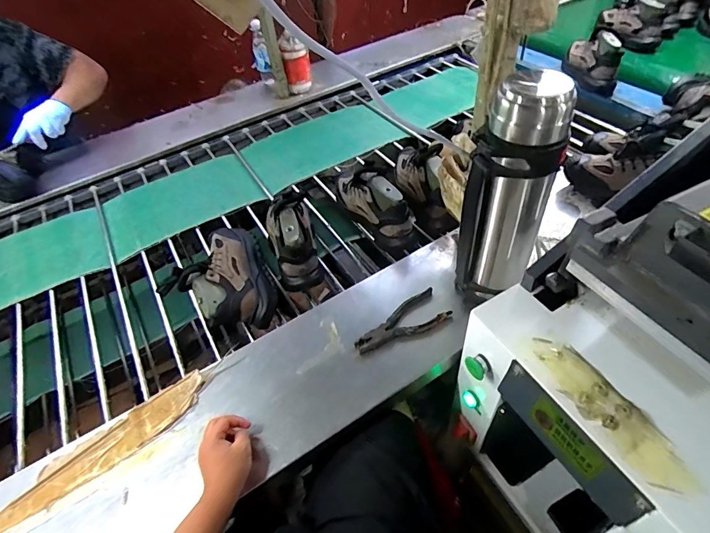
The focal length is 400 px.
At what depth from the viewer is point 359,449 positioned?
0.650 m

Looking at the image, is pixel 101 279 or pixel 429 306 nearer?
pixel 429 306

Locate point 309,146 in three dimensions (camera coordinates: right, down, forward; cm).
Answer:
(-15.3, -40.3, 136.3)

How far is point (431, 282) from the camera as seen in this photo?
2.731 feet

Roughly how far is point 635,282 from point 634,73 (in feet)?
4.555

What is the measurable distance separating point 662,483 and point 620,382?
0.123 metres

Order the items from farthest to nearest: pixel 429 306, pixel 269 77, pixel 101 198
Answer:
pixel 269 77 > pixel 101 198 > pixel 429 306

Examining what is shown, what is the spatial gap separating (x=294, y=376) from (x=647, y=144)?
0.879 meters

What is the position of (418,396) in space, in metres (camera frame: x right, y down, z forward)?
(0.196, 0.395, 1.217)

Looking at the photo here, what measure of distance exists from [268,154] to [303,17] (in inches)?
32.13

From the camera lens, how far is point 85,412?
1.430 meters

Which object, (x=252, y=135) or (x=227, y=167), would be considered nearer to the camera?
(x=227, y=167)

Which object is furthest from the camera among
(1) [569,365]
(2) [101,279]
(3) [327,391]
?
(2) [101,279]

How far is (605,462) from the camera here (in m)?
0.461

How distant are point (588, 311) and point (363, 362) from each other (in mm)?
370

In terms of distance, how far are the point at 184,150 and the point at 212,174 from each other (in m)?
0.218

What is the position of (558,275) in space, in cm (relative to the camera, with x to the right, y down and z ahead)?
(29.8, 1.3, 57.9)

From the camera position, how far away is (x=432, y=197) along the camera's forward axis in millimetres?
955

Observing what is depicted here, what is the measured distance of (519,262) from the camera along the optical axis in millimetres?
705

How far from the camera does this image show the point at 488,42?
1.912ft

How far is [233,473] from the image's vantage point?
565 millimetres

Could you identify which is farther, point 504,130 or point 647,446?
point 504,130

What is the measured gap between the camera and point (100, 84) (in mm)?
1406
